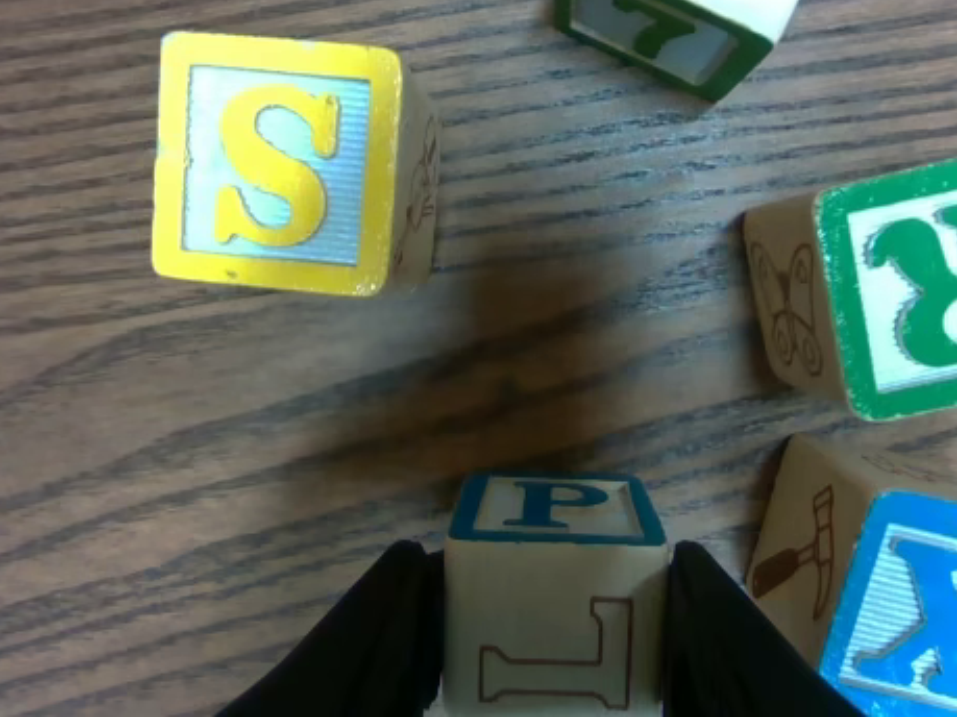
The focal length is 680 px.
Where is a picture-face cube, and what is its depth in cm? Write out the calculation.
Pixel: (299, 140)
Endpoints: (287, 288), (305, 43)
Apparent size = √((305 − 287)² + (288 − 43)²) = 246 px
True size ≈ 2.9 cm
Depth = focal length × true size / apparent size = 680 × 2.9 / 246 = 8.0 cm
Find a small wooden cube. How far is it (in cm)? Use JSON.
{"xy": [918, 582], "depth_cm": 8.5}
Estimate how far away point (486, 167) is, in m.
0.111
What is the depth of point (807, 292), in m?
0.087
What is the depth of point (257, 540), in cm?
11.9
